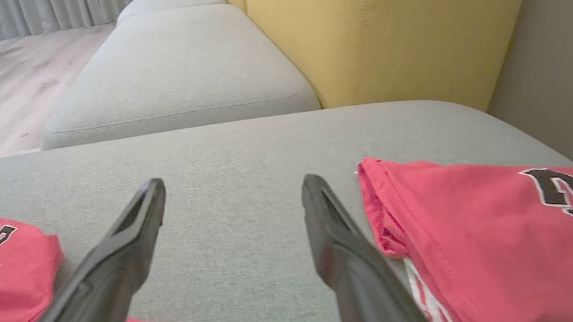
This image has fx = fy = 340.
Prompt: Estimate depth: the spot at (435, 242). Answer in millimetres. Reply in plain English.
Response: Around 245 millimetres.

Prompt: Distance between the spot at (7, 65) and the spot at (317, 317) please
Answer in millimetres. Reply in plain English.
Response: Roughly 2943 millimetres in a straight line.

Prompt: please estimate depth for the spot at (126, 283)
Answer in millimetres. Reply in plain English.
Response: It's 72 millimetres away.

